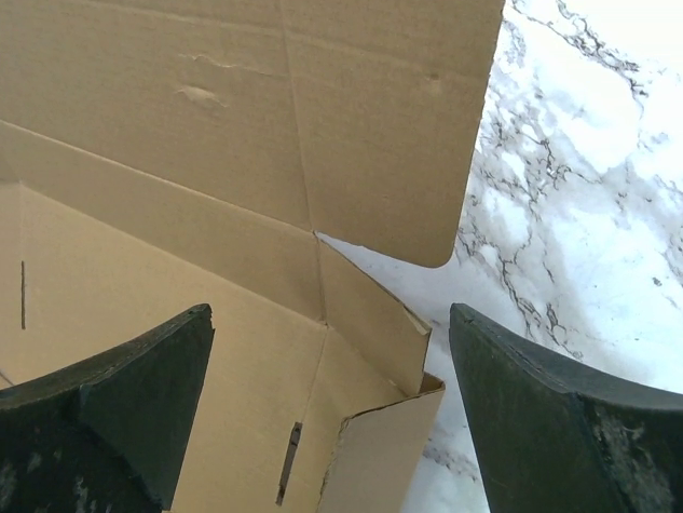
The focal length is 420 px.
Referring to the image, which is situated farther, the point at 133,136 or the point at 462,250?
the point at 462,250

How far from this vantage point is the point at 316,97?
125mm

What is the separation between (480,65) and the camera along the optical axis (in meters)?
0.10

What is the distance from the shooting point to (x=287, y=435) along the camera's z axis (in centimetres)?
23.6

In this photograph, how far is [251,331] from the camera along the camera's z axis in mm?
236

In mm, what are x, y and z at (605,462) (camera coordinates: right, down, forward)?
(37, 29, 58)

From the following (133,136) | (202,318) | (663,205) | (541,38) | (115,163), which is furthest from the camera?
(541,38)

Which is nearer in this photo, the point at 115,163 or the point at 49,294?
the point at 115,163

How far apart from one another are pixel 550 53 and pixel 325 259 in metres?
0.24

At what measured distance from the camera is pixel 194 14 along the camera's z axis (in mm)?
129

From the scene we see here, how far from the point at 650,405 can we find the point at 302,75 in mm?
113

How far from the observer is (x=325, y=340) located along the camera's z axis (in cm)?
21.5

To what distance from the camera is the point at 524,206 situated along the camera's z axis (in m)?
0.27

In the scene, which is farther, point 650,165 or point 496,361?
point 650,165

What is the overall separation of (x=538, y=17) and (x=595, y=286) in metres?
0.20

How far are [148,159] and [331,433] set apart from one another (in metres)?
0.16

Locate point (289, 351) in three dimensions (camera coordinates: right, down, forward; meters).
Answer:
(-0.028, 0.051, 0.227)

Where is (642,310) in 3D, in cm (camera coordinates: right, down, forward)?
(17.1, 3.1, 23.6)

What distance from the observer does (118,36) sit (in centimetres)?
15.2

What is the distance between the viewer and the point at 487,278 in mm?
268

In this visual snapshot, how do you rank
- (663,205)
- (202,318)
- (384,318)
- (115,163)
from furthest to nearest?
1. (663,205)
2. (115,163)
3. (384,318)
4. (202,318)

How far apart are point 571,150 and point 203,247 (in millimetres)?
238

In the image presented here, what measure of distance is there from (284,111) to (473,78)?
6.2cm
